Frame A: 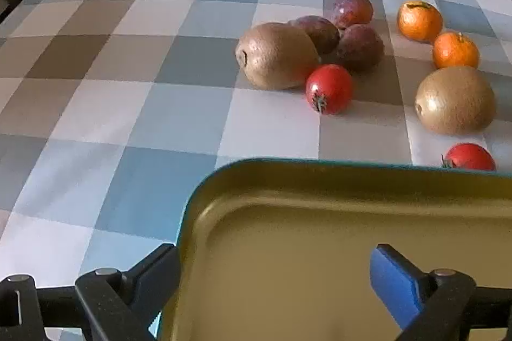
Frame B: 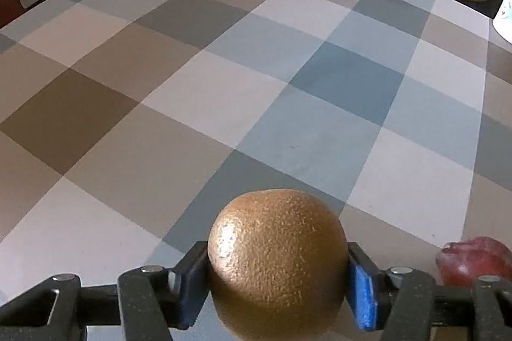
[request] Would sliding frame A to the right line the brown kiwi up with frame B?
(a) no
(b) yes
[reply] a
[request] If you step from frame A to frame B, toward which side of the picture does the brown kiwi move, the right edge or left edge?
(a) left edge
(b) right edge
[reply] a
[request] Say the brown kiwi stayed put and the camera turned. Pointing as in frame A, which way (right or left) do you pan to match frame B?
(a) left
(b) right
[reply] b
